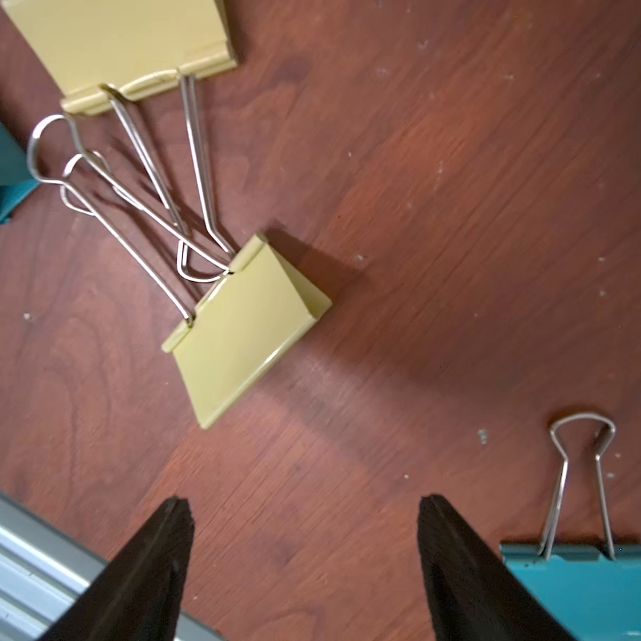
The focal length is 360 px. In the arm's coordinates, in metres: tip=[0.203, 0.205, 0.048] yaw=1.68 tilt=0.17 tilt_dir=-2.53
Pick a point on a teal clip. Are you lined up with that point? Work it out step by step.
Teal clip: pixel (599, 591)
Spot straight below the gripper: (320, 422)
Error right in the image ≈ 0.103 m
Error up in the image ≈ -0.051 m
Image right, in the arm's axes = (cos(yaw), sin(yaw)) = (cos(1.68), sin(1.68)) = (-0.109, 0.994)
Image up, in the arm's axes = (-sin(yaw), cos(yaw)) = (-0.994, -0.109)
Move = error right · image right + error up · image up = 0.103 · (-0.109, 0.994) + (-0.051) · (-0.994, -0.109) = (0.039, 0.108) m
Goal = tip + move = (0.203, 0.205) + (0.039, 0.108) = (0.242, 0.313) m
Distance to move = √(0.039² + 0.108²) = 0.115 m
Lined up (within 0.02 m)? 0.115 ≥ 0.02, so no
